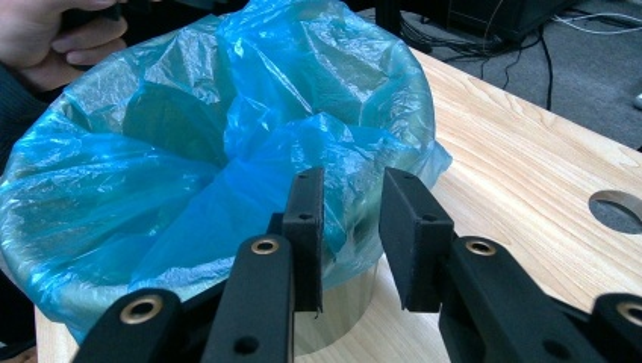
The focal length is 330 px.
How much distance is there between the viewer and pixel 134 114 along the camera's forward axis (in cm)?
21.6

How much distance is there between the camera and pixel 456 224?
32.6 centimetres

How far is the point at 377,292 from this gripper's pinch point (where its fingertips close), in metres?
0.210

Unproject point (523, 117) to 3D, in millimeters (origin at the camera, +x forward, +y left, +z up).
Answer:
(403, -250, 79)

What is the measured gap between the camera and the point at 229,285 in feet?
0.197

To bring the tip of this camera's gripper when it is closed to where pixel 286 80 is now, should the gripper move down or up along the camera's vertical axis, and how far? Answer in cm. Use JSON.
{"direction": "up", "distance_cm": 7.3}

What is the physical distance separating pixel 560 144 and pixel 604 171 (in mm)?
50

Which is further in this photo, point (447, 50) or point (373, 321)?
point (447, 50)

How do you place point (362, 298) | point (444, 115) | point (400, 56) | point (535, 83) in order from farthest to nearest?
point (535, 83), point (444, 115), point (362, 298), point (400, 56)

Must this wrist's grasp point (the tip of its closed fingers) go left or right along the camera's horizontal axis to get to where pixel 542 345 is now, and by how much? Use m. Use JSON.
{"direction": "right", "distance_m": 0.024}

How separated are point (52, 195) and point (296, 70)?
0.154 meters

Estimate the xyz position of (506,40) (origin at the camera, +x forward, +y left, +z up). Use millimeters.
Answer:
(1454, -828, 629)

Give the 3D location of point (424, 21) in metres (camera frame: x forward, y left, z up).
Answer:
(1.671, -0.532, 0.814)

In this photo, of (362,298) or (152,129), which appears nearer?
(152,129)

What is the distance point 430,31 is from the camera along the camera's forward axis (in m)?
1.609

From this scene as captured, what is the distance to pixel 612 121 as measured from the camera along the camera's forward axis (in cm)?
114.9

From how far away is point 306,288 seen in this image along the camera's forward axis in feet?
0.262

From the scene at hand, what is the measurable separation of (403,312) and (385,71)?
20.0 centimetres

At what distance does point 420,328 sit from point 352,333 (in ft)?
0.185

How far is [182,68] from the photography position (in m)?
0.226

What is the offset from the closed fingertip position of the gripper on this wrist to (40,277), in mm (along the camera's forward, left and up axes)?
(13, 116, -30)

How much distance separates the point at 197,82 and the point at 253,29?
5.3cm

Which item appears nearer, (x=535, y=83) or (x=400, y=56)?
(x=400, y=56)

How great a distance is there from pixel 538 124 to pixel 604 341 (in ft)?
1.346

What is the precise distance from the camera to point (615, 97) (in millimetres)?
1223

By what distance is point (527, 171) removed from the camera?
1.156 feet

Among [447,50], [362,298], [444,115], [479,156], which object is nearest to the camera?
[362,298]
